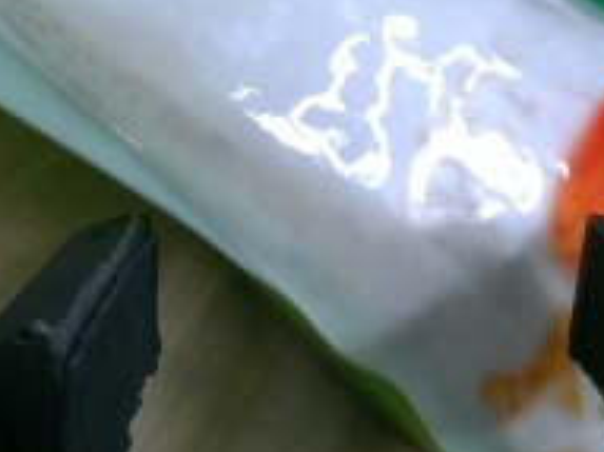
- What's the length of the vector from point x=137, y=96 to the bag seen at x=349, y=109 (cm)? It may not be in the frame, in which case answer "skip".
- Looks like 3.3 cm.
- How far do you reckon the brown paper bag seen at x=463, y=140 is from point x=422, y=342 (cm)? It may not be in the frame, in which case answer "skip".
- skip
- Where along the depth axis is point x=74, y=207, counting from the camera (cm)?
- Estimated at 14.0 cm.
